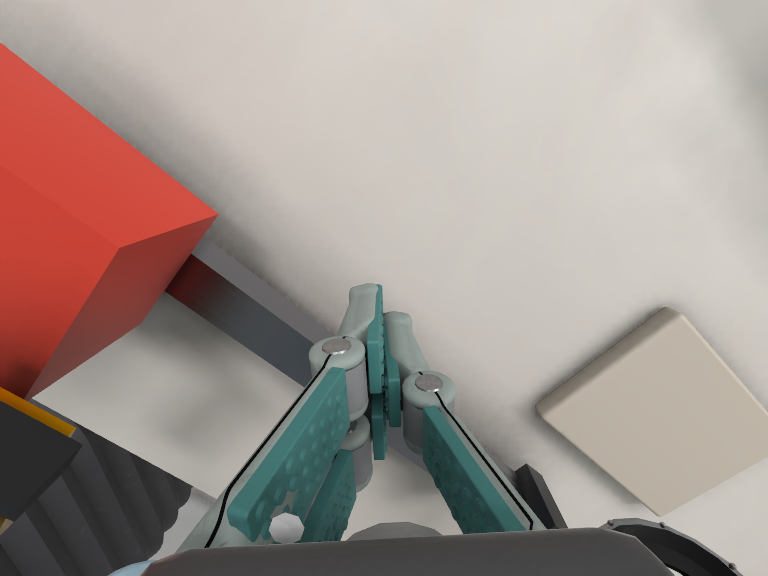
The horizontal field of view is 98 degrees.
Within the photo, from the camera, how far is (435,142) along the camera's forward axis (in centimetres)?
16.6

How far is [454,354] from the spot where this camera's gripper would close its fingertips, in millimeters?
93

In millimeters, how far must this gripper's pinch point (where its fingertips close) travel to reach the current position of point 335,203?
87

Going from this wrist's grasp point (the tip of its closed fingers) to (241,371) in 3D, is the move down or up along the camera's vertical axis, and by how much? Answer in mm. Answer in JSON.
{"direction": "down", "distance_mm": 30}

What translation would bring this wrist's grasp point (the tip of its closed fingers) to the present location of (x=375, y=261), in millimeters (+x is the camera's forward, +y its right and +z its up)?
(58, -4, 39)

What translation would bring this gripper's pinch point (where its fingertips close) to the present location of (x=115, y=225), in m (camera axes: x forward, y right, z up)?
(-0.038, -0.074, 0.042)

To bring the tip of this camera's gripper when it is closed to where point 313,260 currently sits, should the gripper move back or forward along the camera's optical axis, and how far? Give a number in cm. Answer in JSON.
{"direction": "forward", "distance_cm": 5.8}

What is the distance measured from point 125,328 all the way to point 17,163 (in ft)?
0.26

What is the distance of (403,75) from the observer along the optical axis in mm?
156

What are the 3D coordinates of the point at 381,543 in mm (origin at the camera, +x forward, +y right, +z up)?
(20, 0, -15)

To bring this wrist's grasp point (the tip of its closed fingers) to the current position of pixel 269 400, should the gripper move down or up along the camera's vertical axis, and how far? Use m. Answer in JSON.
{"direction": "down", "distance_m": 0.051}

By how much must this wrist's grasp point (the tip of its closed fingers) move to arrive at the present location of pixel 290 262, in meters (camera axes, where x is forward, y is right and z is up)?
(0.058, -0.052, 0.039)

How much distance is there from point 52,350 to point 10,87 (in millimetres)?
84

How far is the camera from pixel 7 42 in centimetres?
15.1

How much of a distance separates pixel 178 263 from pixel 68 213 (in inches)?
2.32

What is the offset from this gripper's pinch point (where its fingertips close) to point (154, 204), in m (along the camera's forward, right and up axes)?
(-0.017, -0.078, 0.053)

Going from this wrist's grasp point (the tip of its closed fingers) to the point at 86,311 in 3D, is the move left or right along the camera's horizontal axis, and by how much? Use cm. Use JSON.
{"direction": "left", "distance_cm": 8.8}

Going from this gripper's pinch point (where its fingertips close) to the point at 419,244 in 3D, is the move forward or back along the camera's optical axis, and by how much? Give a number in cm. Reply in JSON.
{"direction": "forward", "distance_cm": 5.4}

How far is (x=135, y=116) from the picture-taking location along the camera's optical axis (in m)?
0.16

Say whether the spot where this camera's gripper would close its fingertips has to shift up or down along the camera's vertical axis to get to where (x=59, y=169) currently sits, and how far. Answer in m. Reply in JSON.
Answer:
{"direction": "up", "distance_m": 0.057}
